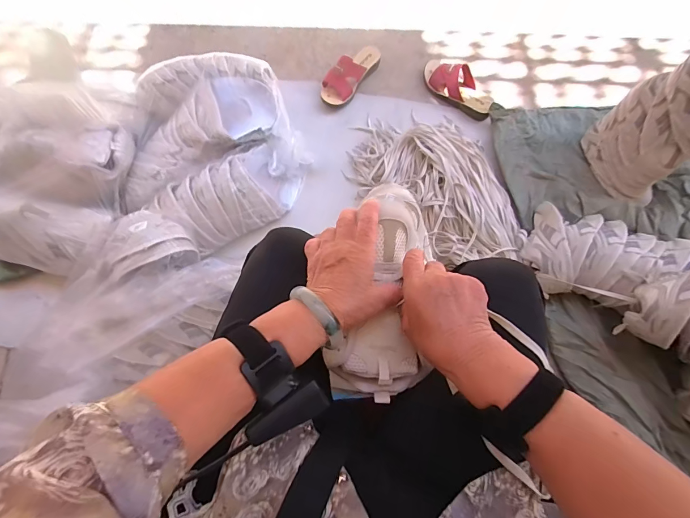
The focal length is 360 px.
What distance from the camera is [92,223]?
72.4 centimetres

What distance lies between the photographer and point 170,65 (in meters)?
0.852

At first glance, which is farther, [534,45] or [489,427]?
[534,45]

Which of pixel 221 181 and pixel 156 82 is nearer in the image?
pixel 221 181

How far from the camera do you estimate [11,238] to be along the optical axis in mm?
737

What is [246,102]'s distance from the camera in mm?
848

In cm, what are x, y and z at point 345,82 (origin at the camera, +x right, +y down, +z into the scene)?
(0.1, -48.3, 98.1)

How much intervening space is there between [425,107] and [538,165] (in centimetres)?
34.5

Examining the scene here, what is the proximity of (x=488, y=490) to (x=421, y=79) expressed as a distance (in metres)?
1.034

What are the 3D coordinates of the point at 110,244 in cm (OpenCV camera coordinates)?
(-42.5, -2.6, 65.1)

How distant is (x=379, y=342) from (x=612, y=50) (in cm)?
132.8

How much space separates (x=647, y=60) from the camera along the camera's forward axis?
44.09 inches

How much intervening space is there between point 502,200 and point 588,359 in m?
0.393

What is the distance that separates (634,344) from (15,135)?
139.9 cm

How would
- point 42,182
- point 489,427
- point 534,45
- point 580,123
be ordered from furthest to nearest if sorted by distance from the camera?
point 534,45
point 580,123
point 42,182
point 489,427

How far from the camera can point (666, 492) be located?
20.9cm

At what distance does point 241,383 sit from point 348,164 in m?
0.762

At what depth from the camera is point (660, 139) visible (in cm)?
80.1

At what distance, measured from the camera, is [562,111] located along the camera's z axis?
3.367 ft

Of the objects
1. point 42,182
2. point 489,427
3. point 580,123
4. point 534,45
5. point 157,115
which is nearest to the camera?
point 489,427

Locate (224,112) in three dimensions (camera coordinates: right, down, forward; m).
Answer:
(-0.291, -0.352, 0.862)

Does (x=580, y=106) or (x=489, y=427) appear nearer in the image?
(x=489, y=427)

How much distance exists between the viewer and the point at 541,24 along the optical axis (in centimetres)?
115.2
